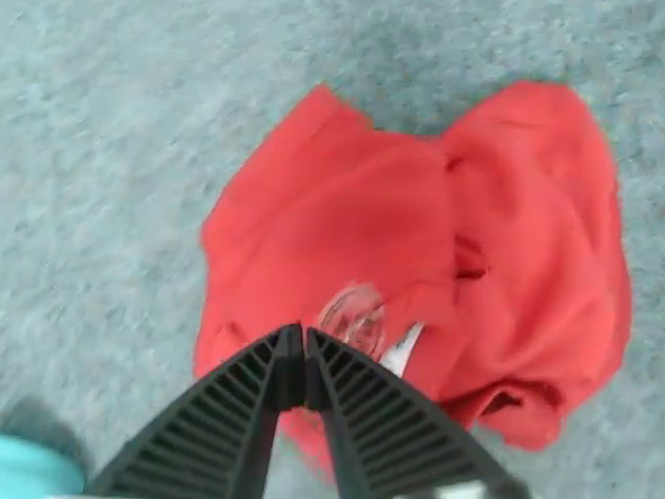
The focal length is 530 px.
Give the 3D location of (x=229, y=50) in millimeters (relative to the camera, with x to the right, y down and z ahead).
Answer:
(-54, -104, 279)

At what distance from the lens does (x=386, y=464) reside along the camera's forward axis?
0.086m

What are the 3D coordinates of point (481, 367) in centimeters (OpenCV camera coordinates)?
(5.4, 4.3, 19.5)

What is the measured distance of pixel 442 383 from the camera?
19.0 centimetres

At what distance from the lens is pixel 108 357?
10.42 inches

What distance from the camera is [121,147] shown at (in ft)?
0.909

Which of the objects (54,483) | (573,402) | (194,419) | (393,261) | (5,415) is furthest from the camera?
(5,415)

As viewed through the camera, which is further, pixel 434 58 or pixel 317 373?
pixel 434 58

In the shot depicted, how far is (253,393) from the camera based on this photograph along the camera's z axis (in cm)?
10.8

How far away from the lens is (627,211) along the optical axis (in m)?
0.254

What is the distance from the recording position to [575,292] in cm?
19.9

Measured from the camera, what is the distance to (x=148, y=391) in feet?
0.857

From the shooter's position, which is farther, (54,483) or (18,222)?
(18,222)

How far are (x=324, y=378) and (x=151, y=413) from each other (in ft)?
0.596

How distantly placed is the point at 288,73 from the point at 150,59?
0.074 meters

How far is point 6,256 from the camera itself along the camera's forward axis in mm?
275

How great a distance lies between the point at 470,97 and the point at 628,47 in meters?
0.080

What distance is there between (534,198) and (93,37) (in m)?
0.238

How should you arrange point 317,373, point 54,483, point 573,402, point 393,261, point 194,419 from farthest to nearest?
point 54,483, point 573,402, point 393,261, point 317,373, point 194,419

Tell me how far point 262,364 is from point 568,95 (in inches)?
7.21

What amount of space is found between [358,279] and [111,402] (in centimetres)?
15.2

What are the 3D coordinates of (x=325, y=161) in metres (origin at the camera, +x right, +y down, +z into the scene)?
(-0.003, -0.041, 0.246)

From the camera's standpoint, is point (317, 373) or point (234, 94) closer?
point (317, 373)
